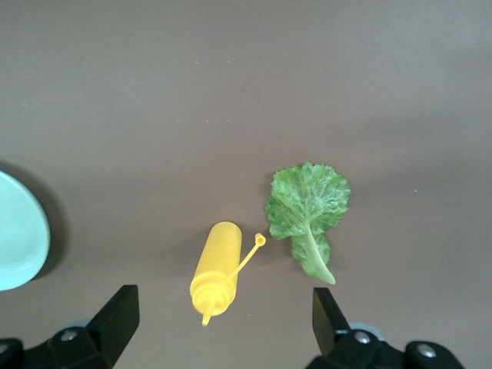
> Gripper needs to go left or right to reach the yellow squeeze bottle? Return JSON.
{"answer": "left"}
> How far is the lettuce leaf laterally from where the fingertips are, in inches? Return JSON. Use signs: + is right.
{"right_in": 3.6}
> The gripper tips — how far from the mint-green plate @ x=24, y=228, in inches? Return JSON.
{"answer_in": 16.5}
> Estimate how far from the lens the lettuce leaf is. Report lengths in inches. Return JSON.
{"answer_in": 15.8}
> State the up/down offset of the lettuce leaf from the gripper's pointing line in the gripper's own frame. Report lengths in inches. Return JSON. Use signs: + is up.
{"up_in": 0.3}
> Still short of the yellow squeeze bottle after the jaws advance 2 inches straight ahead? Return JSON.
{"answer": true}
